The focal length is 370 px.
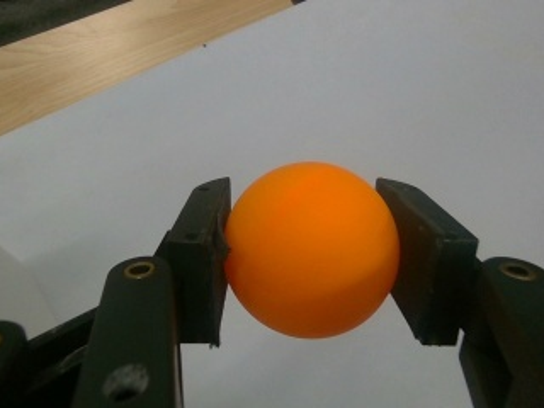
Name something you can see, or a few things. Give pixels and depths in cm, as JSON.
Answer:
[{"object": "small ball", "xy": [313, 249], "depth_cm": 8.0}]

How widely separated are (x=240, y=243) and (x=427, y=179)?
0.24 meters

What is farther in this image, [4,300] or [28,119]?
[28,119]

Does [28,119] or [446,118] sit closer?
[28,119]

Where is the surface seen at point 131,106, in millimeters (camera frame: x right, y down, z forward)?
(-108, -75, 281)

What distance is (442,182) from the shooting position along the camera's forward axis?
29.1 cm

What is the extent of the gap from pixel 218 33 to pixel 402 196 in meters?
0.32

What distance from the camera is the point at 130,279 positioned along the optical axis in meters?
0.07

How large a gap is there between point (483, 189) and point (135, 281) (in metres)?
0.30

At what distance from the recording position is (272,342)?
8.72 inches

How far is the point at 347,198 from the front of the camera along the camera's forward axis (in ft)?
0.28

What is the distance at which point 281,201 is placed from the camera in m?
0.09

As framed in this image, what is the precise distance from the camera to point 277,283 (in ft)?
0.27

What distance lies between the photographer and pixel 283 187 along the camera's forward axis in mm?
88

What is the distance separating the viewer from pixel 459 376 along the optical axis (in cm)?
22.9

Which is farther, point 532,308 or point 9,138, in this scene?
point 9,138

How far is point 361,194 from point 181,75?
25.3cm

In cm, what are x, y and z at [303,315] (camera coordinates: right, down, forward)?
(0.7, 2.5, 8.2)
